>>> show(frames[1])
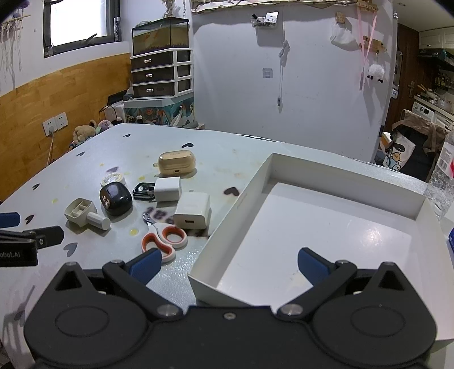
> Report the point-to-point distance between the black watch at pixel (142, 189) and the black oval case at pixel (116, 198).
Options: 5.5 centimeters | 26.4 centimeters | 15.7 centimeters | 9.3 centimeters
5.5 centimeters
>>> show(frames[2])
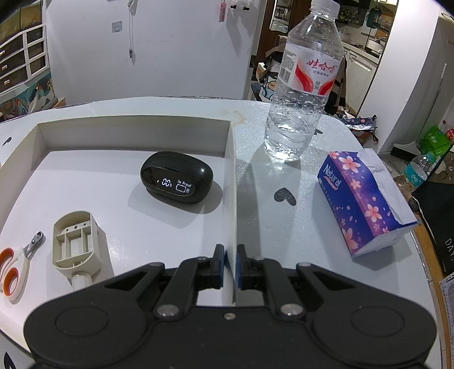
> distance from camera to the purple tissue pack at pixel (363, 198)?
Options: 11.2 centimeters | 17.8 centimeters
17.8 centimeters
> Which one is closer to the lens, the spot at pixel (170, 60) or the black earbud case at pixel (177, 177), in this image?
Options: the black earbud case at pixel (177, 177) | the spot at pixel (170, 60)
the black earbud case at pixel (177, 177)
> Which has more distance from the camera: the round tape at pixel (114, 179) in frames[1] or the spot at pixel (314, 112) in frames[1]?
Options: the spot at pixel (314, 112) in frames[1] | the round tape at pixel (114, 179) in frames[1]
the spot at pixel (314, 112) in frames[1]
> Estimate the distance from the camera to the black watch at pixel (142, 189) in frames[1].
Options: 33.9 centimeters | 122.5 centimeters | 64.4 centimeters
33.9 centimeters
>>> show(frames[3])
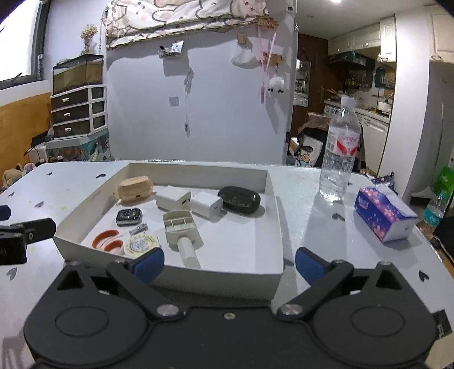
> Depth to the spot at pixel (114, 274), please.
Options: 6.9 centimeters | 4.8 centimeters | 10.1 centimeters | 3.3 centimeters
6.9 centimeters
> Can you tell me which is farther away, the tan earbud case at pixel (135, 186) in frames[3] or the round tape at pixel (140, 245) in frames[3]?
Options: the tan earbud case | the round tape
the tan earbud case
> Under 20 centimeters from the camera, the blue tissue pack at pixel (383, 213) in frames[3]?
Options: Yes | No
No
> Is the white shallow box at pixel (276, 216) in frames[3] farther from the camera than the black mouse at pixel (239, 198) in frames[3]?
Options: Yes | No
No
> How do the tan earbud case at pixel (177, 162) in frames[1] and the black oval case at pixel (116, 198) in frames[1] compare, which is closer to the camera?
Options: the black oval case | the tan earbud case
the black oval case
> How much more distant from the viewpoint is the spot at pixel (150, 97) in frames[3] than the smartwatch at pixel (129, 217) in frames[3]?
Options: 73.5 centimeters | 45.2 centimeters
73.5 centimeters
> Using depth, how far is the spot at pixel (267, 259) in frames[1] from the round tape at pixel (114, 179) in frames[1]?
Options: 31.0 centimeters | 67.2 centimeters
31.0 centimeters
